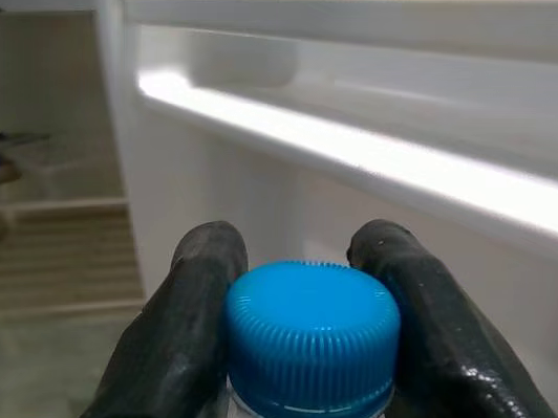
Prompt: Estimate the real-world distance between the spot at 376,416 and the cap at 312,343. Answer in cm.
Response: 1.8cm

Prompt: Estimate the real-world distance between the spot at 248,289 and the spot at 14,245. Answer in cm.
Response: 85.9cm

Prompt: Estimate the real-world distance between the spot at 151,90 and the spot at 242,288. Answer in cm.
Response: 18.1cm

